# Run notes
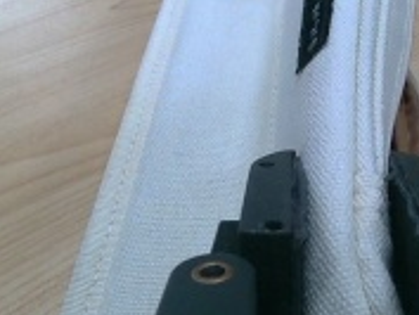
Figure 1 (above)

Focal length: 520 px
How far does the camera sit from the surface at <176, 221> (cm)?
approximately 18.4 cm
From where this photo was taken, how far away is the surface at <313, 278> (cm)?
approximately 9.2 cm
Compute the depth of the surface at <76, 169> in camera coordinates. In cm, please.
approximately 20.9 cm
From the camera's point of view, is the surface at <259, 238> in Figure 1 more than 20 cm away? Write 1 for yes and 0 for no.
0
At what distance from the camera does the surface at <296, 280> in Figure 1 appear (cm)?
approximately 8.2 cm
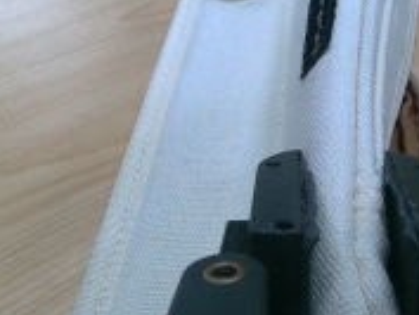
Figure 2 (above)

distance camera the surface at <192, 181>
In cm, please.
approximately 19.4 cm
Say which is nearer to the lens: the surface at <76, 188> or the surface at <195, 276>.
the surface at <195, 276>
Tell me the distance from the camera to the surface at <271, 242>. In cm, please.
approximately 8.3 cm
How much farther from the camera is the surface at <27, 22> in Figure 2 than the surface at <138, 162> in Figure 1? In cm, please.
6.7 cm
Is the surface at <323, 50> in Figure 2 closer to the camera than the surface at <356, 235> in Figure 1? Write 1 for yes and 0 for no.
0
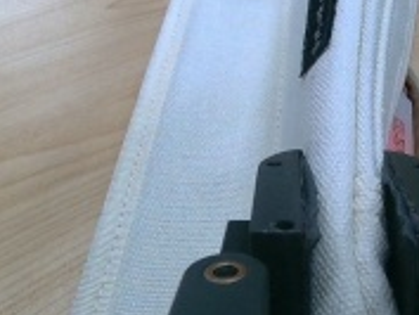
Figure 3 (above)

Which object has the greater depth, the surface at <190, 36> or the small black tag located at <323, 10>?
the surface at <190, 36>
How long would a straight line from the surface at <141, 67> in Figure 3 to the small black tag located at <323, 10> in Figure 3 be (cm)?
approximately 10.9 cm
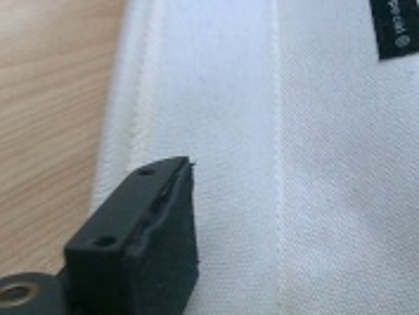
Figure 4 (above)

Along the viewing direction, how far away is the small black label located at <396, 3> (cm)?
approximately 15.7 cm
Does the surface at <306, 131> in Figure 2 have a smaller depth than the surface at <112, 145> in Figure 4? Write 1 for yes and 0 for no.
1
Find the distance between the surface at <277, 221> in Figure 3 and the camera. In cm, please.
approximately 8.4 cm
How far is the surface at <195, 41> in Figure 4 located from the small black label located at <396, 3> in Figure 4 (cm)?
approximately 6.9 cm
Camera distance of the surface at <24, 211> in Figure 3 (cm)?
approximately 19.6 cm
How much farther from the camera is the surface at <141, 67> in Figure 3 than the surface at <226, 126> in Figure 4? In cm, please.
8.2 cm
